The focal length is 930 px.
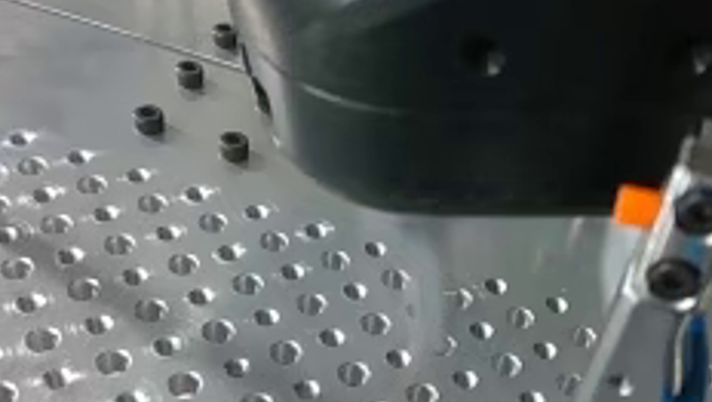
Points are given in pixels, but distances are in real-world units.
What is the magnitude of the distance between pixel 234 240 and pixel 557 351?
10.4 cm

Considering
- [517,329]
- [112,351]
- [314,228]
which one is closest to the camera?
[112,351]

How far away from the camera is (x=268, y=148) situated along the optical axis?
0.328m

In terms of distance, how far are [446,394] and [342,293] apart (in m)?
0.047

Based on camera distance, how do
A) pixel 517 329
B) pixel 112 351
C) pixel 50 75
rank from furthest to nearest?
pixel 50 75 > pixel 517 329 > pixel 112 351

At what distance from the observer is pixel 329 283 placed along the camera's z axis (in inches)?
11.16

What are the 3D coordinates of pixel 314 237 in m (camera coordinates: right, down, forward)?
(-0.013, 0.012, 0.298)

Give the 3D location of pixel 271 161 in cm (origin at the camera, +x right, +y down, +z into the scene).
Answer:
(-2.8, -1.3, 32.4)

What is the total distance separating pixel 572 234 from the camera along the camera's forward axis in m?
0.313

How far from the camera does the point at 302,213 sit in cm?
30.6

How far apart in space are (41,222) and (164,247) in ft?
0.122

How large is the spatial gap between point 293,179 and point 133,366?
0.299 feet

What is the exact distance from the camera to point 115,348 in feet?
0.842

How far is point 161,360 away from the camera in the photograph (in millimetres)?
255

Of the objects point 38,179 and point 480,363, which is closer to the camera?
point 480,363

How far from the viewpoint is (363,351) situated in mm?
265

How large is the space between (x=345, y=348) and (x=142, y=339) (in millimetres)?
55

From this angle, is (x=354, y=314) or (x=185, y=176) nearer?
(x=354, y=314)

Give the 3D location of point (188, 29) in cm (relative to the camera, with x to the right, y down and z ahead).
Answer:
(-6.4, -6.6, 38.0)

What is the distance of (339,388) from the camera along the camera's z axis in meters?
0.253

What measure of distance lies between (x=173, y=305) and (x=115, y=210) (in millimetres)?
45

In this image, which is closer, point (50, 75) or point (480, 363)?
point (480, 363)

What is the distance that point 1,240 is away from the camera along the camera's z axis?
28.9 cm
